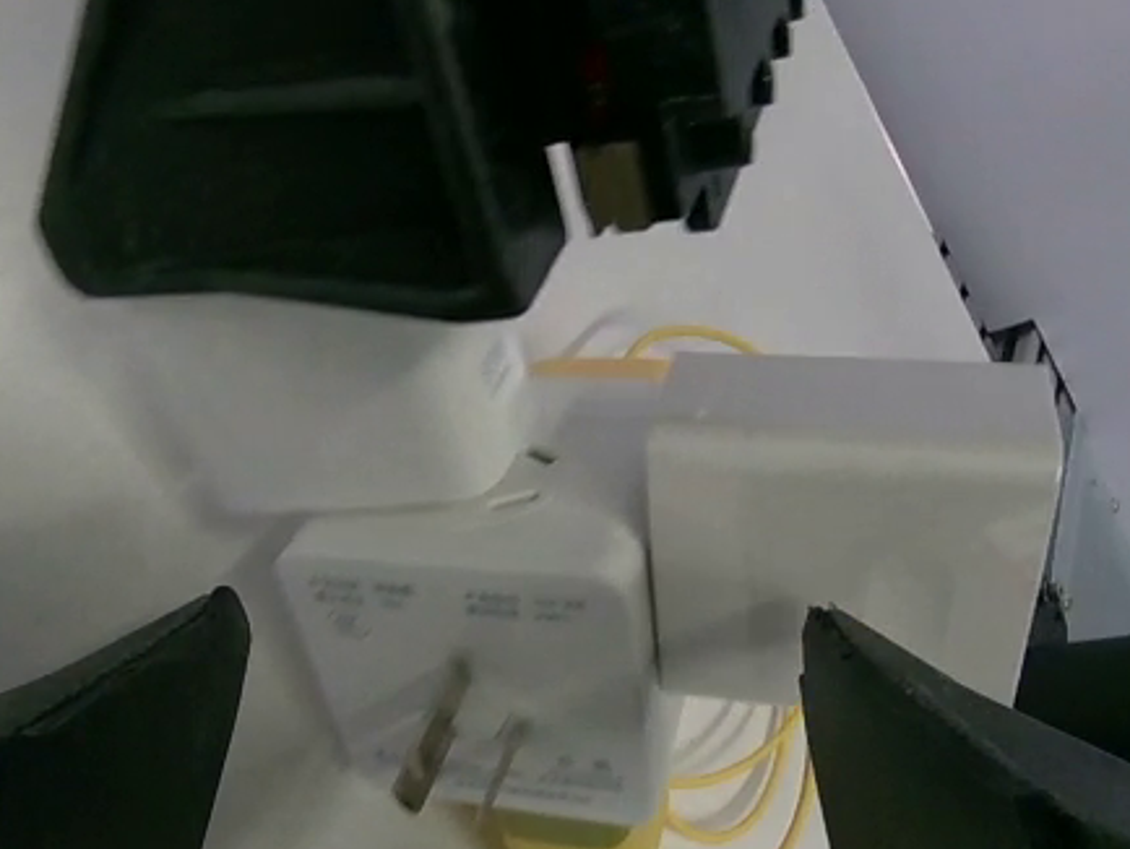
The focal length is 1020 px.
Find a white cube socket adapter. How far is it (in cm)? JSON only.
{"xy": [881, 490], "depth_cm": 13.6}
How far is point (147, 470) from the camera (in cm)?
19.0
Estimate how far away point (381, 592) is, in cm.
16.0
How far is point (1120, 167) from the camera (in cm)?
55.6
